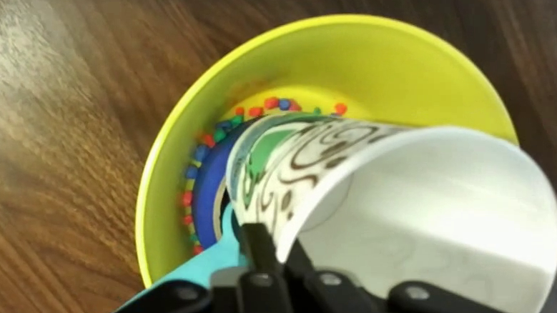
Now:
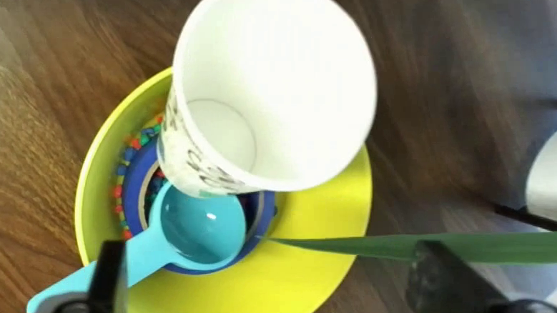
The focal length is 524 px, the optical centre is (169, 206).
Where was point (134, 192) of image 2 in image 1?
[207, 199]
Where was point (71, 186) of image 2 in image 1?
[130, 191]
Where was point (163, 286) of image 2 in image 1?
out of view
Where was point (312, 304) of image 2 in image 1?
out of view
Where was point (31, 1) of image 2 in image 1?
out of view
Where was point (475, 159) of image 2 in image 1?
out of view
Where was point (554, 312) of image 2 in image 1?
on the gripper
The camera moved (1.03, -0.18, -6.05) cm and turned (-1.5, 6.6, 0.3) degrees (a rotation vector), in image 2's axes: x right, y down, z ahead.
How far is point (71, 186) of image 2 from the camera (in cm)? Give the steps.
In image 1: (130, 191)
Lens distortion: small
With the camera's turn undone = (130, 191) rotated by (1.5, -6.6, -0.3) degrees = (68, 177)
Disparity in y = 177 − 186 = -9 px, too small to triangulate
Depth ≈ 34.3 cm
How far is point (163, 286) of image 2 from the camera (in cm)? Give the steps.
In image 1: out of view, so can't triangulate
Depth ≈ 34.2 cm
